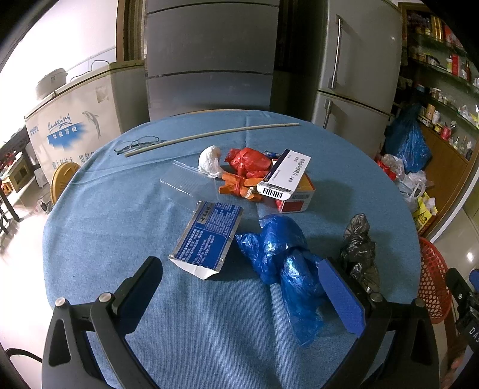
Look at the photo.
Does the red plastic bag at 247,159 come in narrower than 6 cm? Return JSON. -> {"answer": true}
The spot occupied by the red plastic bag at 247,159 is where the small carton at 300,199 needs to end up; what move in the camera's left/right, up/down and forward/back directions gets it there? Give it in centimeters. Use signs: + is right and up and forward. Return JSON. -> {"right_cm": -8.1, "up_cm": 6.8, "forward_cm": 3.5}
